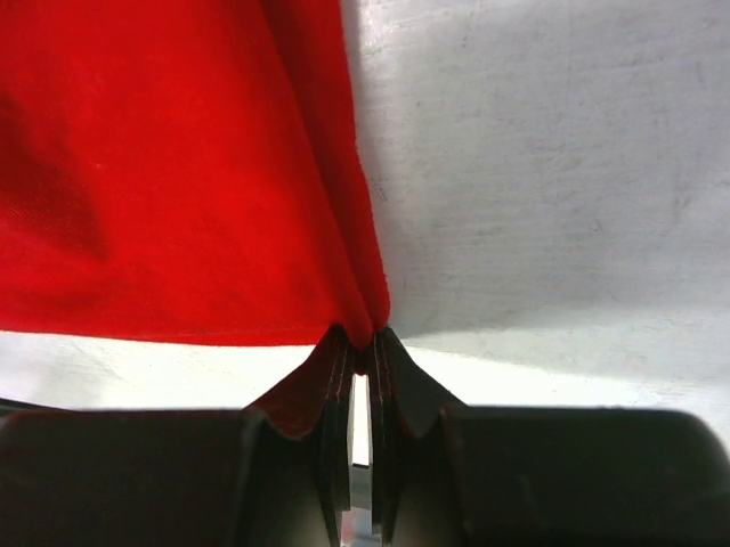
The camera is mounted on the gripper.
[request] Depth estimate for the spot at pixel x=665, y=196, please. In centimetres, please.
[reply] It's 8.4cm away.
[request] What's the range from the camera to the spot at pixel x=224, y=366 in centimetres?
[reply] 20.9cm.
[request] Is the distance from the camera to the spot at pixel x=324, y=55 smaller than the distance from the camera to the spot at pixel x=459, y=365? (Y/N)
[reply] Y
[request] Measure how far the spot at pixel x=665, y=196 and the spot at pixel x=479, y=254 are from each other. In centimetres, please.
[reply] That's roughly 3.9cm.
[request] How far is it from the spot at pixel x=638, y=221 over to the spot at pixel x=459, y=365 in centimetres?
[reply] My estimate is 8.1cm.
